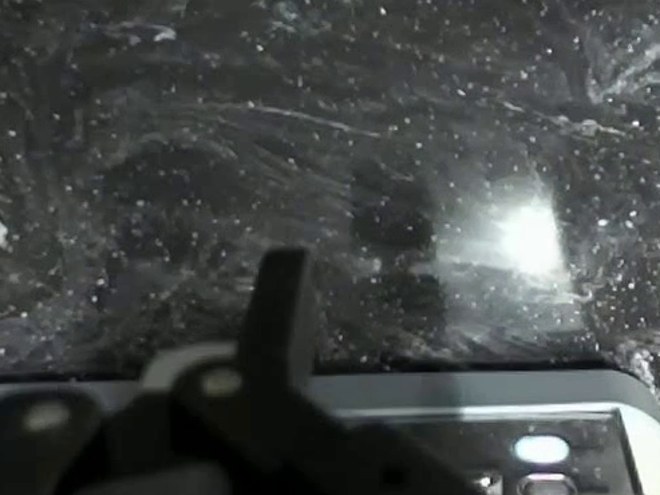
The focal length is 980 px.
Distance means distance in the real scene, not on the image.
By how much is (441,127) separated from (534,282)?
63 mm

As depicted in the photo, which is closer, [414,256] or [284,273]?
[284,273]

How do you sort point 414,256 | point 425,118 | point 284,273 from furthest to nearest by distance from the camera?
point 414,256
point 425,118
point 284,273

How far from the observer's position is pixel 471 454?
30.2 centimetres

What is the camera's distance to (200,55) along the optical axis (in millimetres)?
283

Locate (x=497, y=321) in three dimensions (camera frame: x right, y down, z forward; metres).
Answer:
(0.055, 0.024, 0.324)

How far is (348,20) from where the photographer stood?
0.903 ft

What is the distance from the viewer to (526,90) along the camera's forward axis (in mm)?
283

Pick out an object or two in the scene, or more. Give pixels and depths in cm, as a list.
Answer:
- counter (56,26): 28.2 cm
- button (541,450): 30.0 cm

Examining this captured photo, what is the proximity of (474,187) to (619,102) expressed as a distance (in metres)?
0.05

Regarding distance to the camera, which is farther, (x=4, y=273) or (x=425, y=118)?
(x=4, y=273)

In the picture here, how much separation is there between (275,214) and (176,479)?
0.640ft

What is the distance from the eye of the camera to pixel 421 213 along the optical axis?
0.30m

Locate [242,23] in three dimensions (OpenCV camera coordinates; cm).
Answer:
(-2.5, -6.4, 27.8)

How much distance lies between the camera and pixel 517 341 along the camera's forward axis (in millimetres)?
328

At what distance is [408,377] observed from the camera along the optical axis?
32.6 centimetres

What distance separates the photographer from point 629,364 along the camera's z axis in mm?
331

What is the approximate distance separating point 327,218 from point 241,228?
0.03 metres
